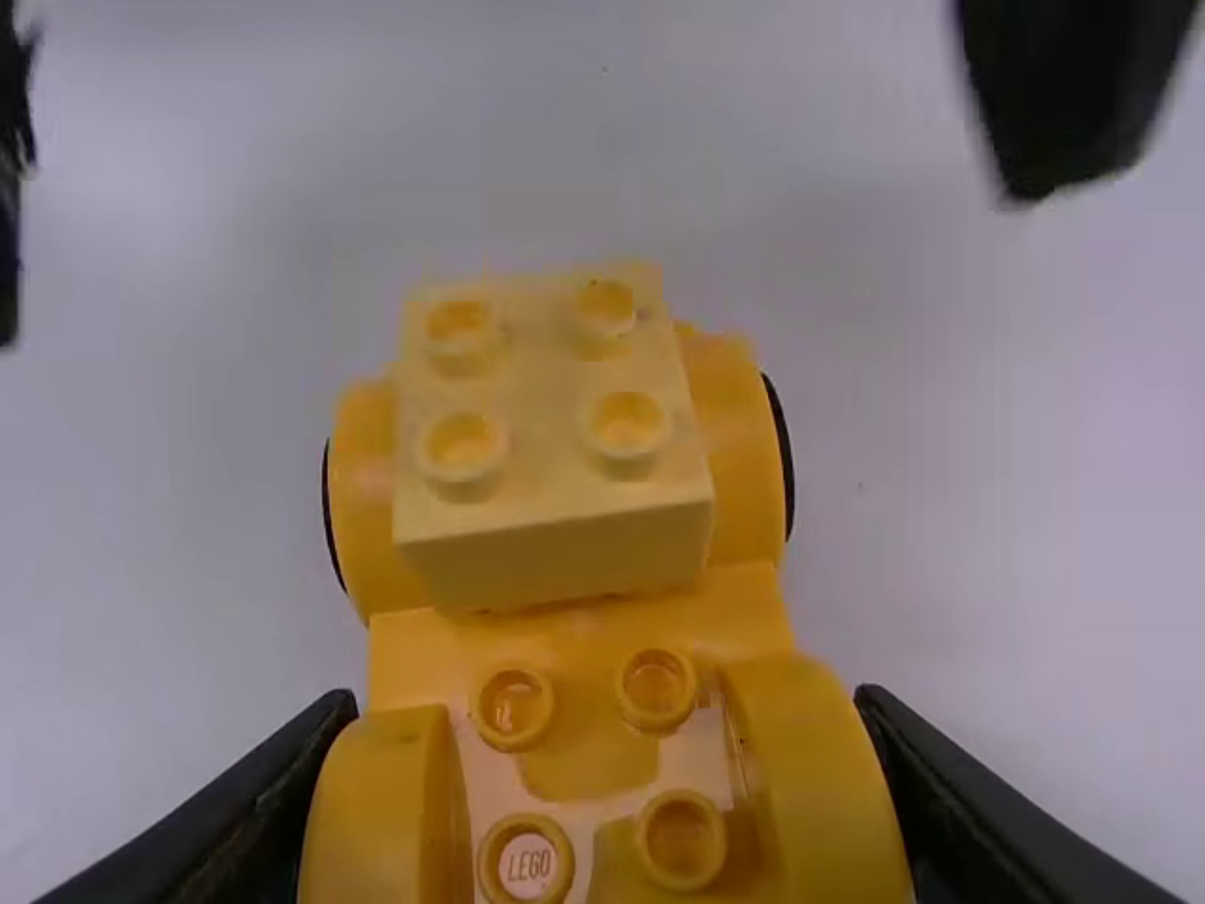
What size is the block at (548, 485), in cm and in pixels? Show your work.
Real size ≈ 3.9 cm
Endpoints: (521, 278), (564, 599)
Apparent size = √((564 - 521)² + (599 - 278)²) = 324 px
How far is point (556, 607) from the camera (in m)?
0.092
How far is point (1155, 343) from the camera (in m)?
0.134
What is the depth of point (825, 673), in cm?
8.3
